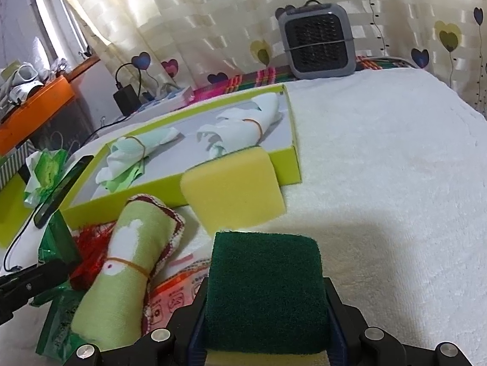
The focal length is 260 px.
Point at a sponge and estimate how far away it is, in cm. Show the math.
Position in the image: (266, 298)
Edge pixels: (206, 297), (326, 302)
Size in pixels = sqrt((326 - 206)**2 + (302 - 297)**2) = 120 px
Actual size ~ 4.5 cm
Depth = focal length * actual size / size in pixels = 260 * 4.5 / 120 = 9.8 cm
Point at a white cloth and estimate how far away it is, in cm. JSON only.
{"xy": [438, 231], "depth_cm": 13.9}
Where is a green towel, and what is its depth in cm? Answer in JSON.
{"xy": [146, 235], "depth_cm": 15.5}
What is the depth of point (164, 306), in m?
0.142
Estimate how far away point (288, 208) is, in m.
0.189
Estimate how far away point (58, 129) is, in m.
0.506
